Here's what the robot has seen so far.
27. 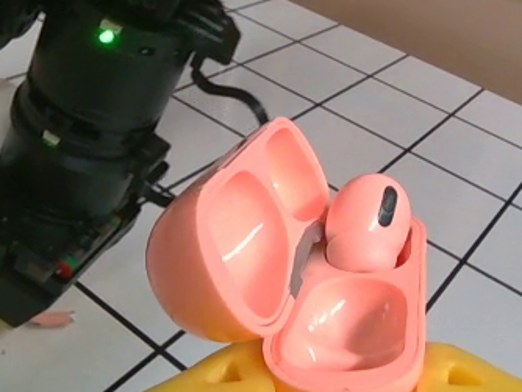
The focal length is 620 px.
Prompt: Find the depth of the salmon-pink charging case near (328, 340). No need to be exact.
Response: about 9 cm

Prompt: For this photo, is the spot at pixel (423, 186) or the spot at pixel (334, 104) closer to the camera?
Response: the spot at pixel (423, 186)

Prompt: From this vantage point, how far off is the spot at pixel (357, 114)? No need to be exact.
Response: about 59 cm

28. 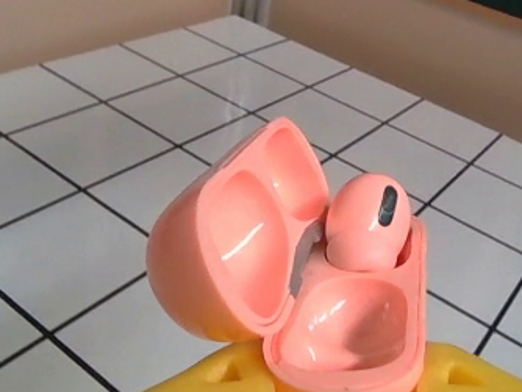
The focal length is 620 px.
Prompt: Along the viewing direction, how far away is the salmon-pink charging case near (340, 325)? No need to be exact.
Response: about 9 cm

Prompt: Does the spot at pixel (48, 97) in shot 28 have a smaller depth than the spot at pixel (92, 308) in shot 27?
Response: no

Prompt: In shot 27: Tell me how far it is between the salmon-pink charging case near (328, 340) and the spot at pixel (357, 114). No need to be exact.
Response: about 52 cm

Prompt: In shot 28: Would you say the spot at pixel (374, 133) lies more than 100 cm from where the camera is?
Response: no

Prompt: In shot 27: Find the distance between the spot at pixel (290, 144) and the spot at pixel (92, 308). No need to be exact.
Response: about 28 cm

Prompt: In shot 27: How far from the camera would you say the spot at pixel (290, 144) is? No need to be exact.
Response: about 12 cm

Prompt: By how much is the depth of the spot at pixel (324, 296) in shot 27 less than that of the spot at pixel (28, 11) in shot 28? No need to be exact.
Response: 53 cm

